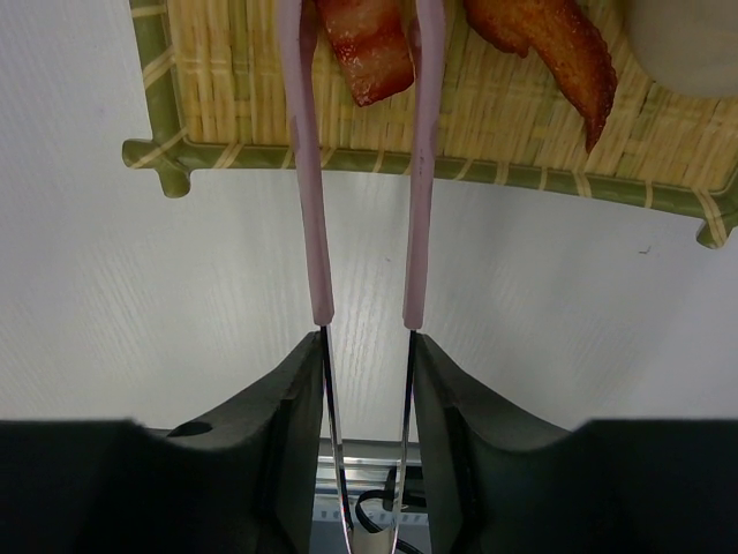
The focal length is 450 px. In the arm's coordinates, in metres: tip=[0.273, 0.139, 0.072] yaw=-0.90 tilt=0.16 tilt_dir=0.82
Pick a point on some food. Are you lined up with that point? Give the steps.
Food: at (362, 28)
Spot straight below the gripper: (372, 228)
Error right in the image ≈ -0.001 m
Error up in the image ≈ 0.084 m
Image right, in the arm's axes = (cos(yaw), sin(yaw)) = (cos(-0.90), sin(-0.90)) = (0.622, -0.783)
Image up, in the arm's axes = (-sin(yaw), cos(yaw)) = (0.783, 0.622)
Move = error right × image right + error up × image up = -0.001 × (0.622, -0.783) + 0.084 × (0.783, 0.622) = (0.065, 0.053) m
New position = tip + move = (0.273, 0.139) + (0.065, 0.053) = (0.338, 0.192) m
Length of the move = √(0.065² + 0.053²) = 0.084 m
Lined up (within 0.02 m)? 0.084 ≥ 0.02, so no
